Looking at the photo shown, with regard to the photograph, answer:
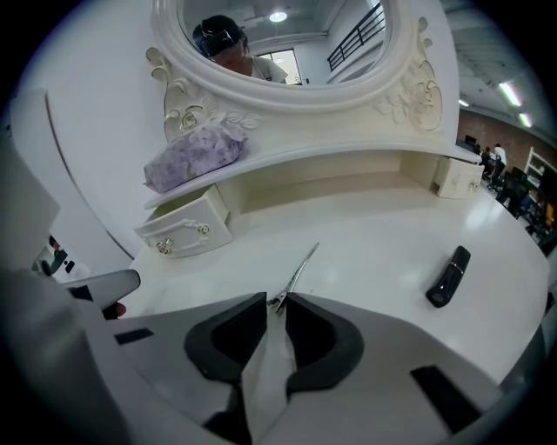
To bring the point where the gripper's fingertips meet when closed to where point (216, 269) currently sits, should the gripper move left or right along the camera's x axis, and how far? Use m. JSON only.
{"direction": "left", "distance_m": 0.072}

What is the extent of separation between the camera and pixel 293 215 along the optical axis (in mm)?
199

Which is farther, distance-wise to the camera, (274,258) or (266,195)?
(266,195)

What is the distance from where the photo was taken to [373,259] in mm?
116

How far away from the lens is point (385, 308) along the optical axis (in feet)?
0.26

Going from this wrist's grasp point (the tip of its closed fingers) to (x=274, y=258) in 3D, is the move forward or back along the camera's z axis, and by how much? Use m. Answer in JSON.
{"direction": "forward", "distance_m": 0.041}

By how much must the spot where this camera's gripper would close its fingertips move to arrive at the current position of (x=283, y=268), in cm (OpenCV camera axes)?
(1.2, -1.1, 3.0)

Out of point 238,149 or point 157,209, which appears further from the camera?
point 157,209

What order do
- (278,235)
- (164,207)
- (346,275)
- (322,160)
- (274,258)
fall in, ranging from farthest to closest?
(322,160), (164,207), (278,235), (274,258), (346,275)

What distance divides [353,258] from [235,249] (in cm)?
14.4

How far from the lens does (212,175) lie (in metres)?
0.16

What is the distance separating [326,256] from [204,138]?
8.17 inches

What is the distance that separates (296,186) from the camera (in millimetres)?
269

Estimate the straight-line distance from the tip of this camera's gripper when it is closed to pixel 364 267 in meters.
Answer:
0.09

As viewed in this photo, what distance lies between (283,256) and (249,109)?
262 mm

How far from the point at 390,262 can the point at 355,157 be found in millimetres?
231

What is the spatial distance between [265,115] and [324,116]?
0.11 metres

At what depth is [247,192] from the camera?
10.94 inches

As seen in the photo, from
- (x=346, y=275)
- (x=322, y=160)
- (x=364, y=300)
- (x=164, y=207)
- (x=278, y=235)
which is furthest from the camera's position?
(x=322, y=160)

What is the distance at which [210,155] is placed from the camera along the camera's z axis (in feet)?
0.50

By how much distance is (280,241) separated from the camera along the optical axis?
166 millimetres

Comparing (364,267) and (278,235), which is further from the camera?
(278,235)

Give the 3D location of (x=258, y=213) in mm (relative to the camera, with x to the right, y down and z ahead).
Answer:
(-34, -27, 225)

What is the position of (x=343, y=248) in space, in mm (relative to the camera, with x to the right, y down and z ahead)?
(71, 21, 136)

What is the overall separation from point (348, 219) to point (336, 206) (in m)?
0.04

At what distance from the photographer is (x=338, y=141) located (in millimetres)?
141

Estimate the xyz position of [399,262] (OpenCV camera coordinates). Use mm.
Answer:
(122, 34, 103)
